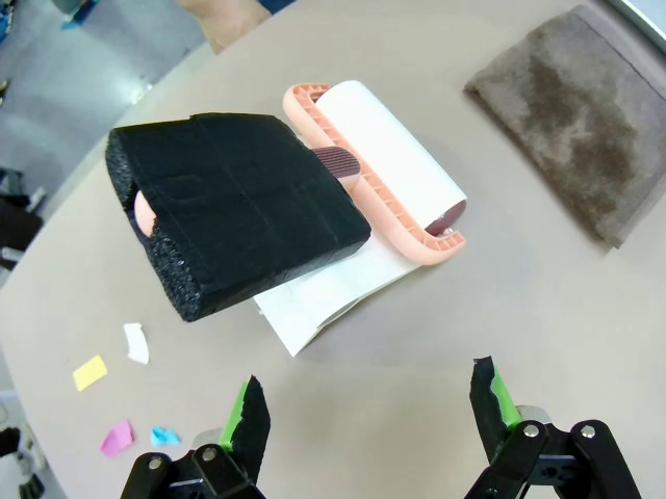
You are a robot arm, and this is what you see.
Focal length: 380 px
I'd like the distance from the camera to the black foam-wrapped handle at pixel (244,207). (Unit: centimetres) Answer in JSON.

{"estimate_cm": 12.7}

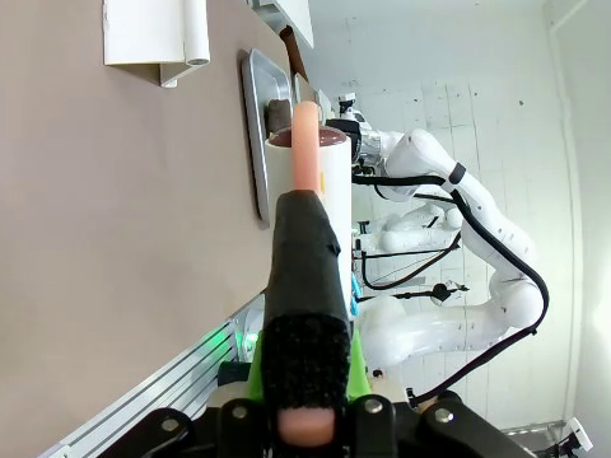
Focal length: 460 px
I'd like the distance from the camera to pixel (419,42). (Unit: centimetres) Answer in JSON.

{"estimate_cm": 357.7}

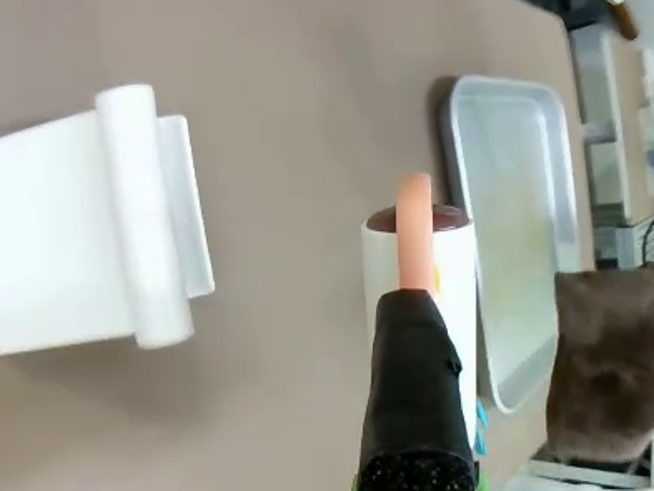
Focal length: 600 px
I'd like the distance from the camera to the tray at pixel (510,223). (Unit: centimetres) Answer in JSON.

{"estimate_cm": 68.0}

